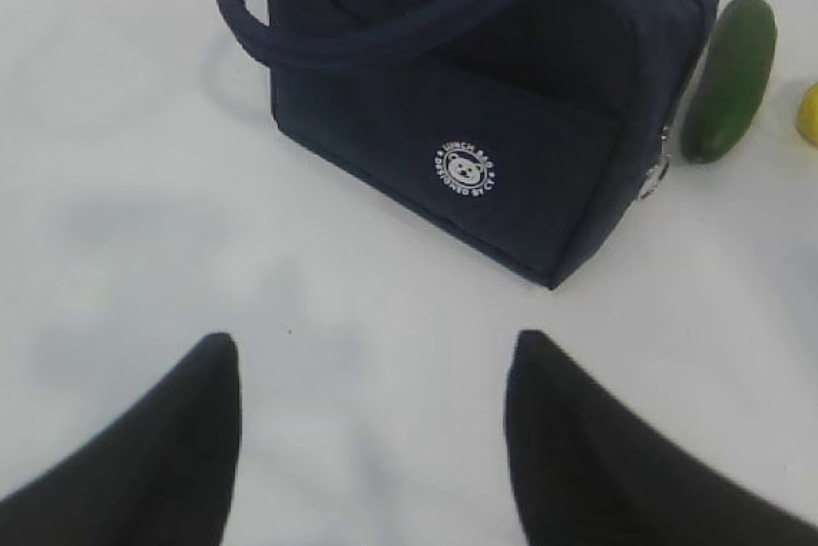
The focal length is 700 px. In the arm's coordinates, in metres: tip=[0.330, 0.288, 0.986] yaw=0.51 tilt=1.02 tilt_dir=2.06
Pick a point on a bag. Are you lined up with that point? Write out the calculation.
Bag: pixel (482, 40)
Where the gripper would land if it went straight down: below the picture
Gap right in the picture ≈ 0.052 m
Gap up in the picture ≈ 0.191 m
Picture right, in the arm's axes = (cos(yaw), sin(yaw)) = (cos(0.51), sin(0.51)) = (0.873, 0.488)
Picture up, in the arm's axes = (-sin(yaw), cos(yaw)) = (-0.488, 0.873)
Move = gap right × picture right + gap up × picture up = 0.052 × (0.873, 0.488) + 0.191 × (-0.488, 0.873) = (-0.048, 0.192) m
Goal = tip + move = (0.330, 0.288) + (-0.048, 0.192) = (0.282, 0.480) m
Distance to move = √((-0.048)² + 0.192²) = 0.198 m
Lined up (within 0.02 m)? 0.198 ≥ 0.02, so no
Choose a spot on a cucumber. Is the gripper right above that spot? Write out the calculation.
Cucumber: pixel (739, 60)
Where the gripper would land if it went straight down: below the picture
Gap right in the picture ≈ 0.238 m
Gap up in the picture ≈ 0.288 m
Picture right, in the arm's axes = (cos(yaw), sin(yaw)) = (cos(0.51), sin(0.51)) = (0.873, 0.488)
Picture up, in the arm's axes = (-sin(yaw), cos(yaw)) = (-0.488, 0.873)
Move = gap right × picture right + gap up × picture up = 0.238 × (0.873, 0.488) + 0.288 × (-0.488, 0.873) = (0.067, 0.368) m
Goal = tip + move = (0.330, 0.288) + (0.067, 0.368) = (0.397, 0.656) m
Distance to move = √(0.067² + 0.368²) = 0.374 m
Lined up (within 0.02 m)? 0.374 ≥ 0.02, so no
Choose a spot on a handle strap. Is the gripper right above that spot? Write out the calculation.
Handle strap: pixel (396, 40)
Where the gripper would land if it went straight down: below the picture
Gap right in the picture ≈ 0.012 m
Gap up in the picture ≈ 0.157 m
Picture right, in the arm's axes = (cos(yaw), sin(yaw)) = (cos(0.51), sin(0.51)) = (0.873, 0.488)
Picture up, in the arm's axes = (-sin(yaw), cos(yaw)) = (-0.488, 0.873)
Move = gap right × picture right + gap up × picture up = 0.012 × (0.873, 0.488) + 0.157 × (-0.488, 0.873) = (-0.066, 0.143) m
Goal = tip + move = (0.330, 0.288) + (-0.066, 0.143) = (0.264, 0.431) m
Distance to move = √((-0.066)² + 0.143²) = 0.157 m
Lined up (within 0.02 m)? 0.157 ≥ 0.02, so no
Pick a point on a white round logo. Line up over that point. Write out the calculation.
White round logo: pixel (463, 165)
Where the gripper would land if it went straight down: below the picture
Gap right in the picture ≈ 0.056 m
Gap up in the picture ≈ 0.183 m
Picture right, in the arm's axes = (cos(yaw), sin(yaw)) = (cos(0.51), sin(0.51)) = (0.873, 0.488)
Picture up, in the arm's axes = (-sin(yaw), cos(yaw)) = (-0.488, 0.873)
Move = gap right × picture right + gap up × picture up = 0.056 × (0.873, 0.488) + 0.183 × (-0.488, 0.873) = (-0.040, 0.187) m
Goal = tip + move = (0.330, 0.288) + (-0.040, 0.187) = (0.290, 0.475) m
Distance to move = √((-0.040)² + 0.187²) = 0.191 m
Lined up to begin with (within 0.02 m)? 0.191 ≥ 0.02, so no
